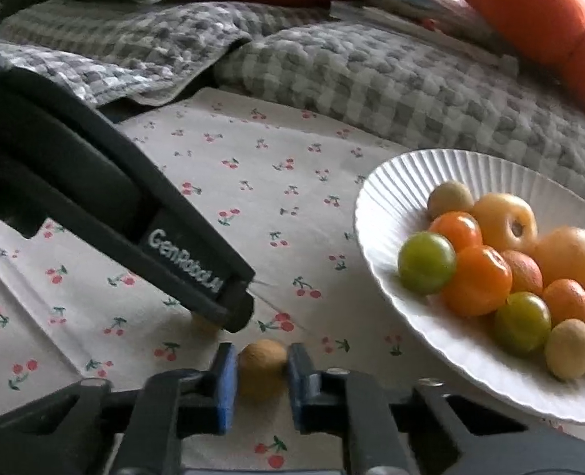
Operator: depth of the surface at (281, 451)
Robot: 16 centimetres
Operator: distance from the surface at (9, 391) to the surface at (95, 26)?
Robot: 48 centimetres
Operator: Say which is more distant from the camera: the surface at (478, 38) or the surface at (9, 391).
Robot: the surface at (478, 38)
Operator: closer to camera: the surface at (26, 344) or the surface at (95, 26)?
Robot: the surface at (26, 344)
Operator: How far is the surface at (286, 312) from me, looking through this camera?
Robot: 22 centimetres
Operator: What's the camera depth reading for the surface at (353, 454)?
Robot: 6 centimetres
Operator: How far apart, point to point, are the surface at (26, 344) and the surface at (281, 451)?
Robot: 13 centimetres
